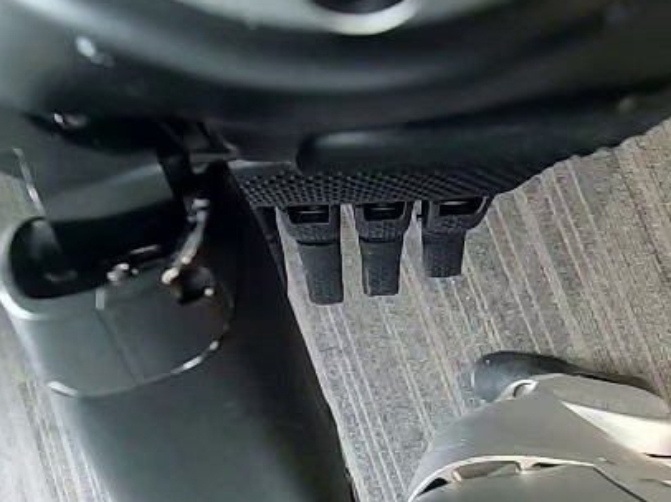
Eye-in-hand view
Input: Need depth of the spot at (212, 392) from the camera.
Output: 58 millimeters
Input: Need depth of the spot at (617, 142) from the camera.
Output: 65 millimeters
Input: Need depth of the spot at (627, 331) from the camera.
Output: 551 millimeters
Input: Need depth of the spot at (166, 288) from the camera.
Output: 54 millimeters
